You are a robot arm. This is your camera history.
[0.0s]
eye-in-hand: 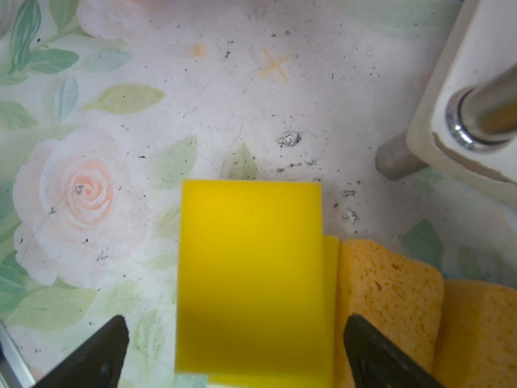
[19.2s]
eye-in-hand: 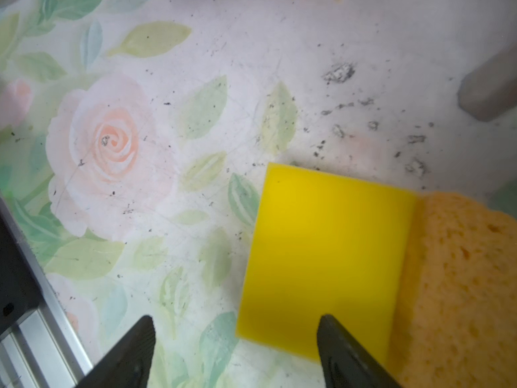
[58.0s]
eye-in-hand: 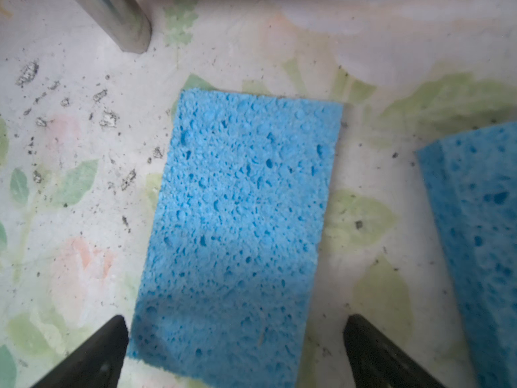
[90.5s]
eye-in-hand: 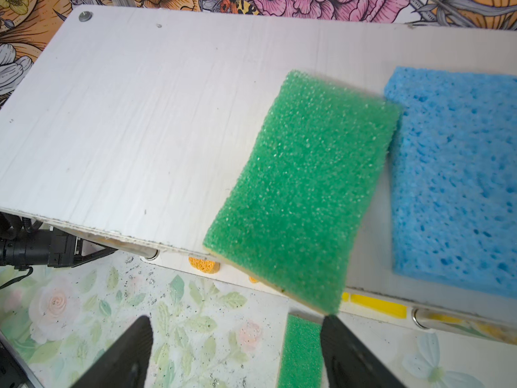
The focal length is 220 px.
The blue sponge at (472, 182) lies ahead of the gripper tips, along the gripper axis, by 42 mm.
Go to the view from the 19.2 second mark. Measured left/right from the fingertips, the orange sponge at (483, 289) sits 105 mm to the right.
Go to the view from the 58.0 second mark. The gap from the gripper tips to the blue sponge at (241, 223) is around 41 mm.
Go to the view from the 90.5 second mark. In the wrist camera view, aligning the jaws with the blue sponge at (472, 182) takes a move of 120 mm to the right and 45 mm up.
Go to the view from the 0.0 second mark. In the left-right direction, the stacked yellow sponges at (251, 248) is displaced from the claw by 9 mm to the right.
